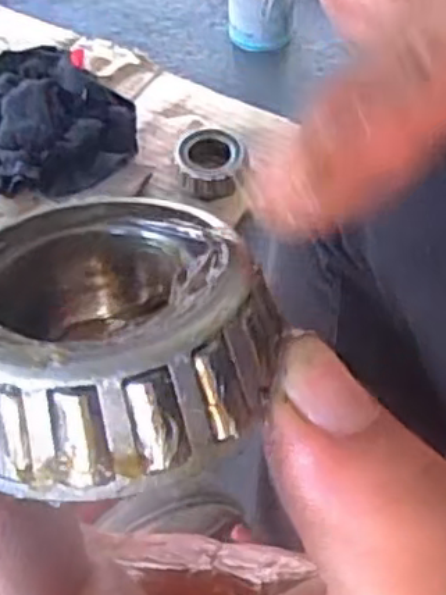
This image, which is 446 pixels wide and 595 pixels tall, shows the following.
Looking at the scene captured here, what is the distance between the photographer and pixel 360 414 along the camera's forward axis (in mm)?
120

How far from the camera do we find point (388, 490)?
0.114 metres

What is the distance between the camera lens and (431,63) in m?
0.122

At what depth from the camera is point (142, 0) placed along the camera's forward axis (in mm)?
942

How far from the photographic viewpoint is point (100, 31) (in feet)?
3.013

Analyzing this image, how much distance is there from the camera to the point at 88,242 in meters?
0.137

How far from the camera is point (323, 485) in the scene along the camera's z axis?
116 mm

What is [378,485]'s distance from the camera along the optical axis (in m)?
0.114

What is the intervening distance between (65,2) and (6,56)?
0.376 ft

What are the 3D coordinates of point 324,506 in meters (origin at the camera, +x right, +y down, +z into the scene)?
(0.014, 0.029, 0.115)

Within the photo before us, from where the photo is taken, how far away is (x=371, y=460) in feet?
0.381

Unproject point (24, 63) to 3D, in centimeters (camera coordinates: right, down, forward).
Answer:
(-19.5, -22.8, 84.6)

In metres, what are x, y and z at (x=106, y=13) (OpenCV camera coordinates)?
(-0.126, -0.304, 0.934)
